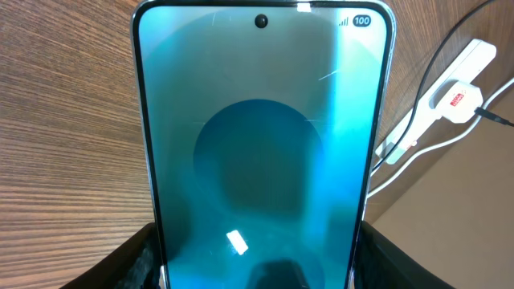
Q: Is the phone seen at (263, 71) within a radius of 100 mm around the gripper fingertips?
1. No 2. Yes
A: 2.
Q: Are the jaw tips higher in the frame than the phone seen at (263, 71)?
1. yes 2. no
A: 2.
